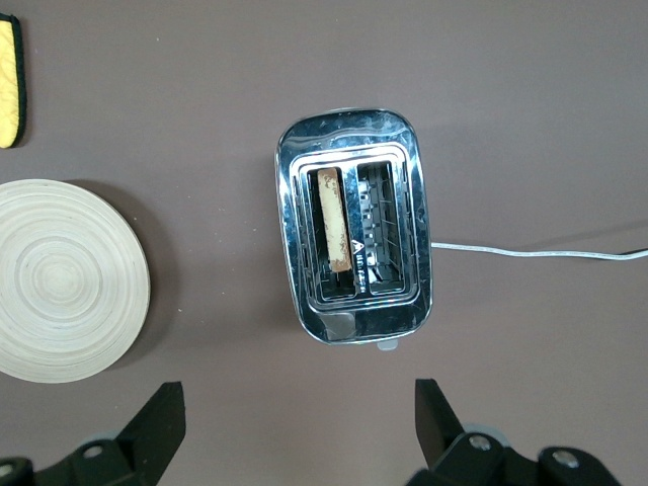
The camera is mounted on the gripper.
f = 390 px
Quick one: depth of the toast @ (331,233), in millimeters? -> 412 millimeters
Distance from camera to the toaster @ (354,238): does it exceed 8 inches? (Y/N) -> Y
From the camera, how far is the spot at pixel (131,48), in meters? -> 0.563 meters
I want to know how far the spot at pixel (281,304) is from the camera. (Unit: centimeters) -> 60.6 centimeters
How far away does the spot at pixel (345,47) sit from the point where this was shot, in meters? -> 0.562 meters
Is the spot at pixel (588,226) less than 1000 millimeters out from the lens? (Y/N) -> Y
